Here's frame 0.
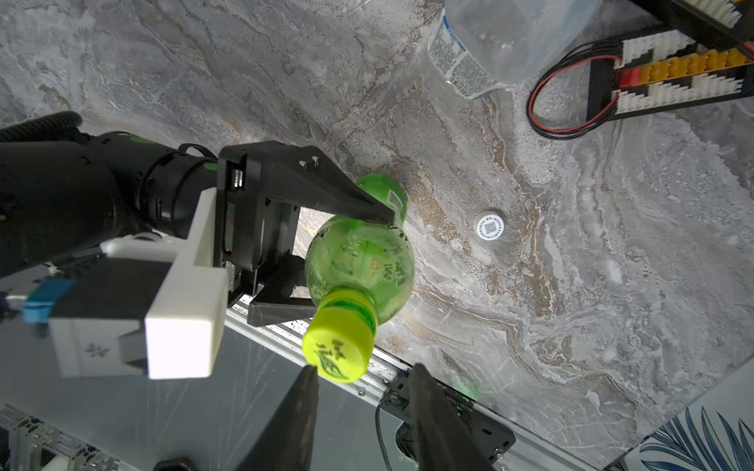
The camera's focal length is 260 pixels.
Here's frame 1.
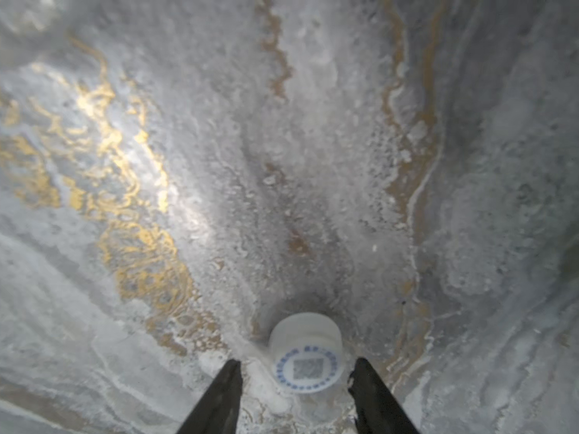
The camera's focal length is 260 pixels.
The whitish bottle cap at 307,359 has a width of 3cm.
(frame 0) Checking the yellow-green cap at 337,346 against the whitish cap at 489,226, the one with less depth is the yellow-green cap.
